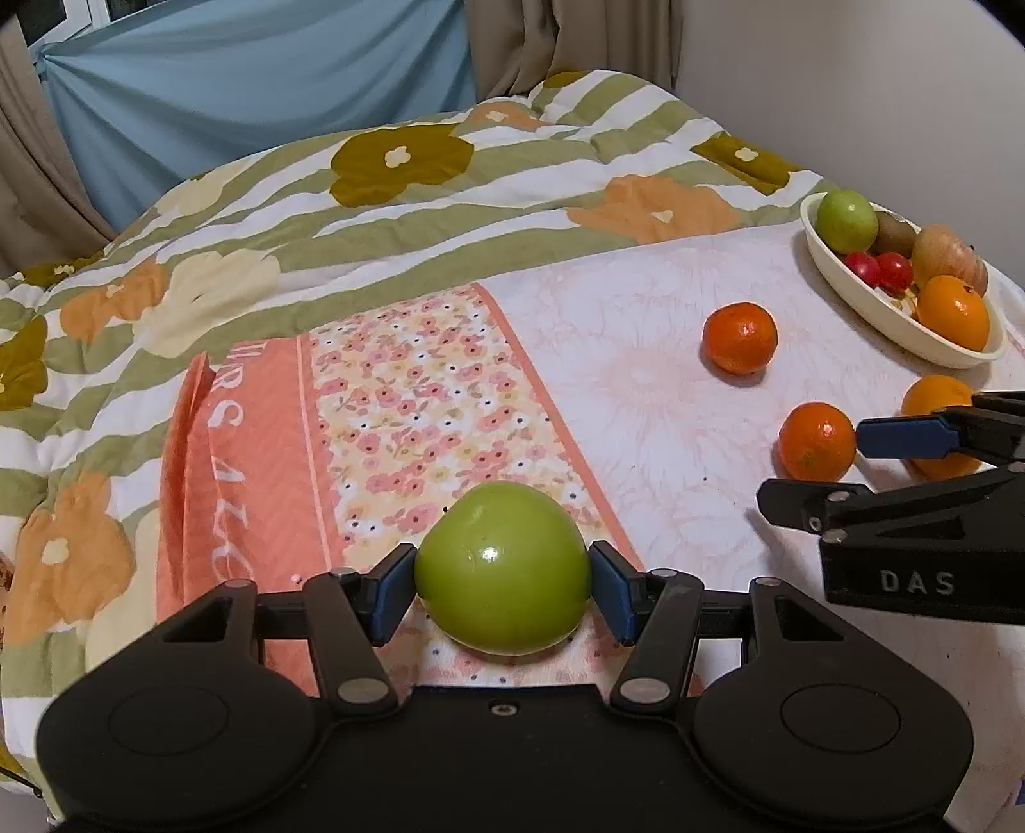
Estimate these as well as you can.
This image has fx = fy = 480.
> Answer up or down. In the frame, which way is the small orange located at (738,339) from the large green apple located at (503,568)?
up
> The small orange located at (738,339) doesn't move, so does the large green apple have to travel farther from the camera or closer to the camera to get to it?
farther
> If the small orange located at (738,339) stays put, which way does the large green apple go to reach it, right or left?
right
